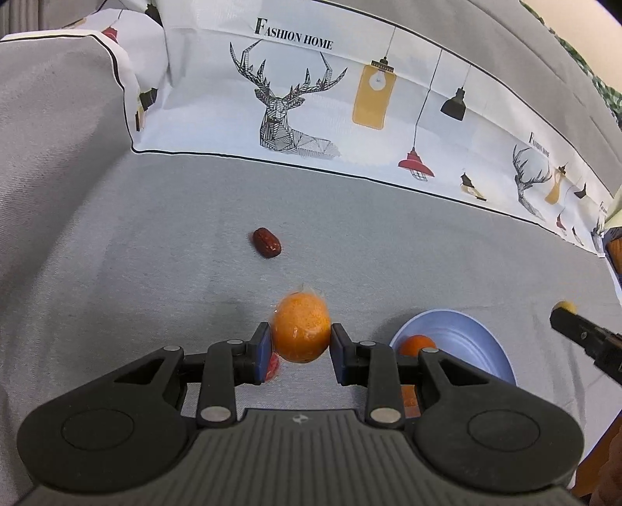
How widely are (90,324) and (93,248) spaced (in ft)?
0.258

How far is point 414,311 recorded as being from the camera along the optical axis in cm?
29.9

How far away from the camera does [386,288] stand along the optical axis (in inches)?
12.08

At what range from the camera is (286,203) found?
0.335 m

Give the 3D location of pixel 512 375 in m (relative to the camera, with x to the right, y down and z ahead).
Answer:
(0.244, 0.134, 0.251)

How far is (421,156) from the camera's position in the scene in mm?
481

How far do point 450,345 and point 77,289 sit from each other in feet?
1.248

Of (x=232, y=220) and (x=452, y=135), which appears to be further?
(x=452, y=135)

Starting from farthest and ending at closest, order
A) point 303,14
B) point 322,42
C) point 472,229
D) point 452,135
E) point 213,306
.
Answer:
point 452,135, point 472,229, point 322,42, point 303,14, point 213,306

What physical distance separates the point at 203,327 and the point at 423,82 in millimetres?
509

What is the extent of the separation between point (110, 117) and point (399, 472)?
1.123ft

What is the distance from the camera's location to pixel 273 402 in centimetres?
20.8

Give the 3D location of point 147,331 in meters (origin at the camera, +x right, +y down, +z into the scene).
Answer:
(-0.128, 0.060, 0.209)

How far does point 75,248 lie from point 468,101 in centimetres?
65.0

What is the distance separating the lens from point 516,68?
1.205 feet

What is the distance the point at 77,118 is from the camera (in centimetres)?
17.2

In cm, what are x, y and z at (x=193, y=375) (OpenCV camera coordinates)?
(-3.8, 3.9, 8.8)

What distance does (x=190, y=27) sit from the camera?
288mm

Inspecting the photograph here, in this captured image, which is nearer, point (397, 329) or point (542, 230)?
point (397, 329)

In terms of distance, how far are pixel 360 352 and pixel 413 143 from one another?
0.482 metres

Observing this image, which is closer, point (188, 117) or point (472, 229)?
point (188, 117)

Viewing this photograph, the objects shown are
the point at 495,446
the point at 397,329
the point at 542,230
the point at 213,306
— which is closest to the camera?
the point at 495,446

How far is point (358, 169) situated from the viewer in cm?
41.7
